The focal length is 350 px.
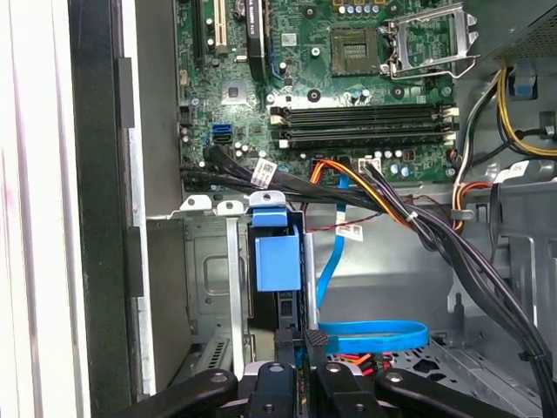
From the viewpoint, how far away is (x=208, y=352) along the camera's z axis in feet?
0.945

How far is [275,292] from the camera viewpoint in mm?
170

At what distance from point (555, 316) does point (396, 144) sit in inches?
6.94

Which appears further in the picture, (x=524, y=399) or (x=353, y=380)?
(x=524, y=399)

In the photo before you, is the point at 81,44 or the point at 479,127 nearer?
the point at 81,44

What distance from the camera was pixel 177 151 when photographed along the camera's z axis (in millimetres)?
289

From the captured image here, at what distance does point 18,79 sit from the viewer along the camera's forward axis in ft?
0.488

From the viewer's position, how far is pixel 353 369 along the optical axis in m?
0.114

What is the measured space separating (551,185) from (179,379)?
271 mm

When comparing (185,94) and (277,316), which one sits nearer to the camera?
(277,316)

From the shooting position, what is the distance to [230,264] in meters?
0.168

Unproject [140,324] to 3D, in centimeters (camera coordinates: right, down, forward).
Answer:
(-6.1, 5.0, 15.5)

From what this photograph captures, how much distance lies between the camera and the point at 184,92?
302mm

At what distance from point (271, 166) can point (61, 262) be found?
13.2 cm

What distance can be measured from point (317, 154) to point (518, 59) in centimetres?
17.9

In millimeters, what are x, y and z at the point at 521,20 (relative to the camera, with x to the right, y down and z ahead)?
(166, -130, 231)

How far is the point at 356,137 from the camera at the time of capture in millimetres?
285
